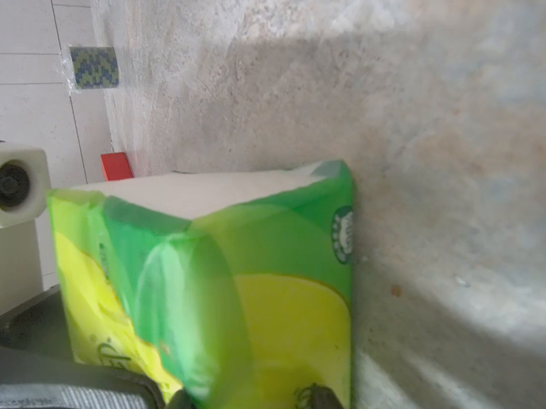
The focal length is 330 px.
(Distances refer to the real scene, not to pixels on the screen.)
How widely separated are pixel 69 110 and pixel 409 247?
0.603 meters

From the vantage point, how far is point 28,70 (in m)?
0.484

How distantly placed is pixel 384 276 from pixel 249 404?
4.9 centimetres

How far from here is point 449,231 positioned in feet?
0.255

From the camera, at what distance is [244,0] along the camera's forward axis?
131 mm

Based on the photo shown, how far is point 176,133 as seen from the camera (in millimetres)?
236

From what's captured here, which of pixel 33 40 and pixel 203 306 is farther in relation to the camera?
pixel 33 40

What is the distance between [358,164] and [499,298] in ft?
0.148

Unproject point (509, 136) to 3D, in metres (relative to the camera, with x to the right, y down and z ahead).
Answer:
(0.044, -0.012, 0.065)

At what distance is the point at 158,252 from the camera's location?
0.073 meters

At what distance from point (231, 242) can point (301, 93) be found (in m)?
0.062

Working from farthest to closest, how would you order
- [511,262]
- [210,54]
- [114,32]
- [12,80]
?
[12,80]
[114,32]
[210,54]
[511,262]

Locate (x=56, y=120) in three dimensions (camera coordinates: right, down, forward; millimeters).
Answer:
(-362, -130, 523)

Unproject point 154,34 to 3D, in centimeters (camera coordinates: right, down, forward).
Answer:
(-8.7, -11.4, 23.4)

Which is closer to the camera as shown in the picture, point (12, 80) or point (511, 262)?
point (511, 262)

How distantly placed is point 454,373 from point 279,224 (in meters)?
0.055

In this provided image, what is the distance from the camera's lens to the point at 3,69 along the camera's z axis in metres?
0.466

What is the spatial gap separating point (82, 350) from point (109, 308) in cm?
3.8

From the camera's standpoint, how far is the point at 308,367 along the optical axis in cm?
9.0

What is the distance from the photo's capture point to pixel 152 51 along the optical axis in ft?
0.811

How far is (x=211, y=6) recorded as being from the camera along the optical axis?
0.154 meters

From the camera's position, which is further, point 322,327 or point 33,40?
point 33,40

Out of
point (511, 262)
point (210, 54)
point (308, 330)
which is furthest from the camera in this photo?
point (210, 54)
